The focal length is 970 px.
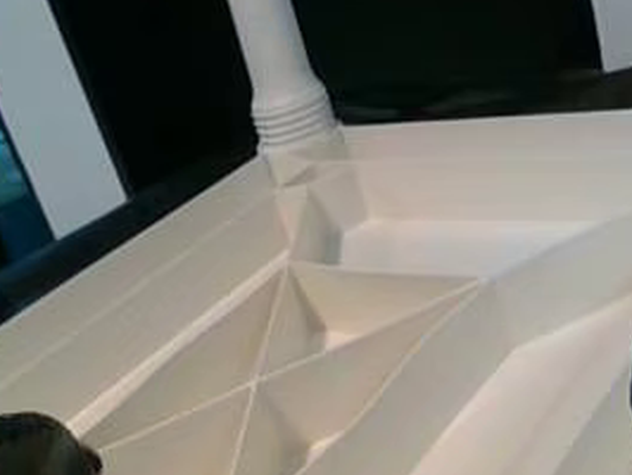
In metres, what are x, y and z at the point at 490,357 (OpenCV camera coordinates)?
(0.062, 0.043, 0.346)

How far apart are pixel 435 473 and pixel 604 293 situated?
102mm

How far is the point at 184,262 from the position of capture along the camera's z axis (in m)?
0.488

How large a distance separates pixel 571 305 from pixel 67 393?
0.220 metres

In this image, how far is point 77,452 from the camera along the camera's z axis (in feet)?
0.332

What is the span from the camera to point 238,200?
0.531 metres

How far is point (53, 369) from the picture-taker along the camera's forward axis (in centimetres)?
42.5

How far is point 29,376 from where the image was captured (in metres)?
0.417

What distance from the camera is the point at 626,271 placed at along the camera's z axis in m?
0.362

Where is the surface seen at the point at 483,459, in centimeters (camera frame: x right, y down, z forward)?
(5.4, 7.2, 30.8)

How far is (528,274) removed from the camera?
1.150ft

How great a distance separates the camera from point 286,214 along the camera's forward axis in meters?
0.537

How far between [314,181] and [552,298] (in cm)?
21.5

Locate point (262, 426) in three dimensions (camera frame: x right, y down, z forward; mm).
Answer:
(-19, 67, 337)

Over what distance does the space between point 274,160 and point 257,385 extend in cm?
22.7

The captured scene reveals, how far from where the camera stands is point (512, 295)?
0.351 m
